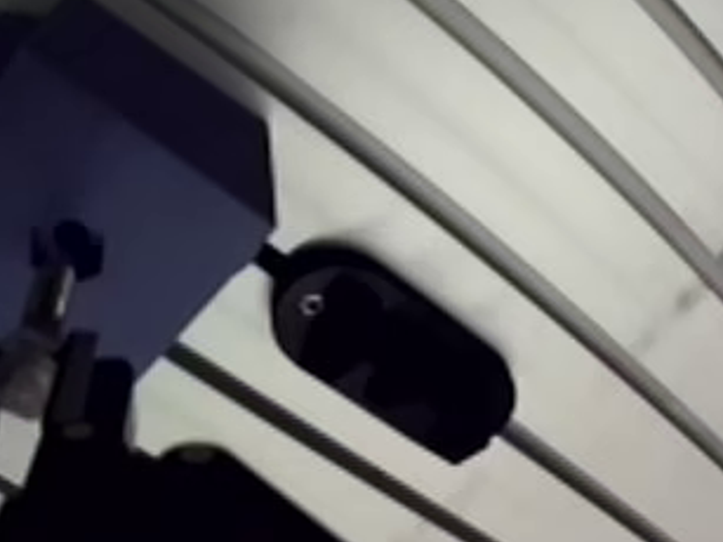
**Question:** Which is further into the scene, point (156,161) or the black holder at (385,345)?
[A] point (156,161)
[B] the black holder at (385,345)
**Answer:** B

**Question:** From this vantage point, how far off is point (450,241)?
[A] 155 mm
[B] 40 mm
[C] 307 mm
[D] 79 mm
**Answer:** C

**Question:** quick check: point (672,34) or point (121,283) closer to cam?
[A] point (672,34)
[B] point (121,283)
**Answer:** B

**Question:** Tell me the distance from the viewpoint to point (674,206).
[A] 218 mm
[B] 309 mm
**Answer:** B

